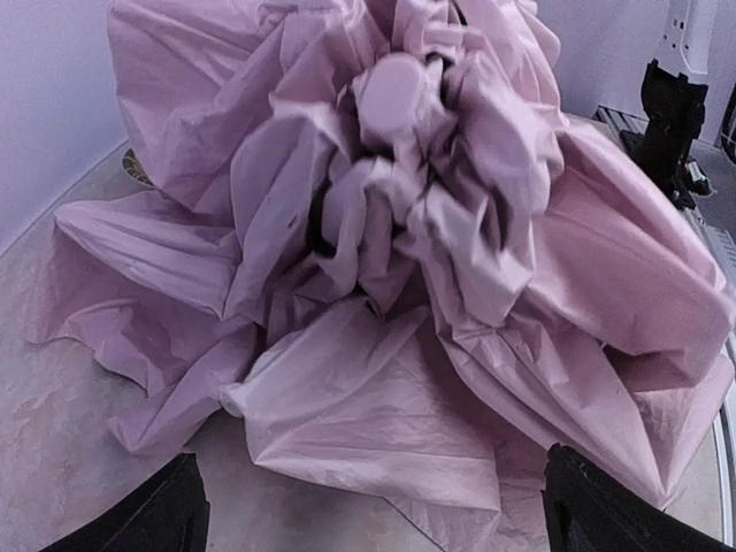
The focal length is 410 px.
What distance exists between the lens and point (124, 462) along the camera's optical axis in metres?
0.203

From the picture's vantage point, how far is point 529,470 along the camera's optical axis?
205 millimetres

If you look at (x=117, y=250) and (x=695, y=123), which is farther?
(x=695, y=123)

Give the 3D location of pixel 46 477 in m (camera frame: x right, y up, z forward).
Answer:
(-0.214, -0.133, 0.186)

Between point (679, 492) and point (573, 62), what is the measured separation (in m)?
0.677

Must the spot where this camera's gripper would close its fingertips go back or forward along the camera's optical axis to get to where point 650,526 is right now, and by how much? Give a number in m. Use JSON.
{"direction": "back", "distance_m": 0.043}

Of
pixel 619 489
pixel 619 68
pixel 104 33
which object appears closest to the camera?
pixel 619 489

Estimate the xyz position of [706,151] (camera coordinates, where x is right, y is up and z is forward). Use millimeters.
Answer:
(621, 231, 540)

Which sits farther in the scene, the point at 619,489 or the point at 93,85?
the point at 93,85

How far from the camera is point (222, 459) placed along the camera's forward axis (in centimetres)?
21.2

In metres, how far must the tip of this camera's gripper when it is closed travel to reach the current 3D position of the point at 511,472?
0.150

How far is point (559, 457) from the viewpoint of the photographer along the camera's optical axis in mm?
86

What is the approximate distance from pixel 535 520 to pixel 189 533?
0.188 meters

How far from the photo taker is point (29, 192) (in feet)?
1.261

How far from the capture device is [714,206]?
1.349ft

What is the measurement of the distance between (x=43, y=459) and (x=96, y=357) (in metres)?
0.089

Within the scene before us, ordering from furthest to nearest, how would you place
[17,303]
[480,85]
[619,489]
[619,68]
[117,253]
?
[619,68]
[17,303]
[117,253]
[480,85]
[619,489]

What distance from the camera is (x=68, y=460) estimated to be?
19.7cm

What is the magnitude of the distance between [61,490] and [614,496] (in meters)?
0.290

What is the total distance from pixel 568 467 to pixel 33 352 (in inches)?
14.50

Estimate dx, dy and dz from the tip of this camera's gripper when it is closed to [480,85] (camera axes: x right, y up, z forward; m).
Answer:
(0.033, 0.110, 0.019)

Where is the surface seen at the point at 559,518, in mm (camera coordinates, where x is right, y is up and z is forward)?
(48, -60, 82)

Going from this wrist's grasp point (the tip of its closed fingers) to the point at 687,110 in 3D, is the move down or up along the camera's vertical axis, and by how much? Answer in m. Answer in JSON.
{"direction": "up", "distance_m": 0.255}

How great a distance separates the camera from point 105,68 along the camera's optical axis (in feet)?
1.472

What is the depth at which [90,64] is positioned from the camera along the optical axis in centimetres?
42.1

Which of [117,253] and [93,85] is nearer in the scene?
[117,253]

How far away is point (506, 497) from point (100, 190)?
1.677 ft
